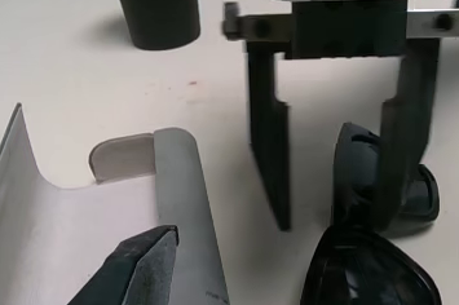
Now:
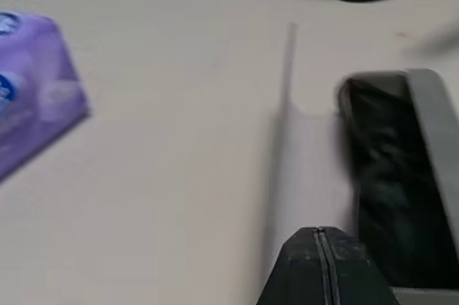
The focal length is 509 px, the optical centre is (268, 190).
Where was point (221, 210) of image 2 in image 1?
out of view
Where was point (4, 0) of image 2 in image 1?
out of view
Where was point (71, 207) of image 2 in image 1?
out of view
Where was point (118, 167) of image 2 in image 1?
out of view
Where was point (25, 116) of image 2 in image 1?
out of view
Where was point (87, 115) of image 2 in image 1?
out of view
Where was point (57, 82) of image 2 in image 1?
out of view
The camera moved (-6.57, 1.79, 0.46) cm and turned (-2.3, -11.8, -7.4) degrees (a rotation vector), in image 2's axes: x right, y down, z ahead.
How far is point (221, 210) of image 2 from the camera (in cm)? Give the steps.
Same point in image 1: out of view, so can't triangulate
Depth by eye ≈ 23.1 cm
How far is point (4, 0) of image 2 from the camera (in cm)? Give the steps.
Same point in image 1: out of view, so can't triangulate
Depth by eye ≈ 53.9 cm
